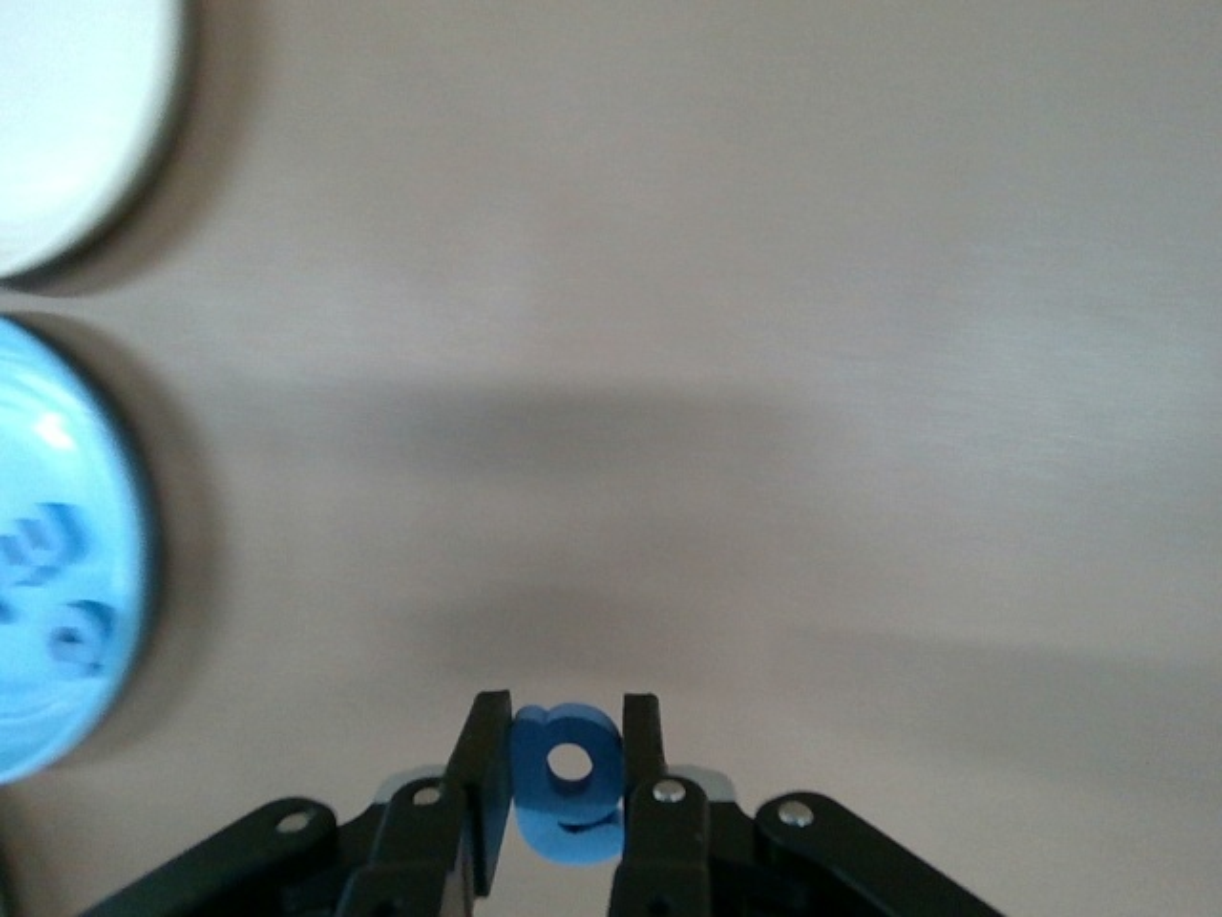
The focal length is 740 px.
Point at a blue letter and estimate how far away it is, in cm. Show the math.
Location: (568, 784)
Endpoints: (567, 703), (567, 864)
Span in pixels = 864 - 703 = 161 px
True span ≈ 3.0 cm
Distance = focal length × true span / span in pixels = 740 × 3.0 / 161 = 13.8 cm
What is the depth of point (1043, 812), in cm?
23.5
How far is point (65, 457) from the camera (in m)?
0.287
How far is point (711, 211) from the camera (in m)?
0.240
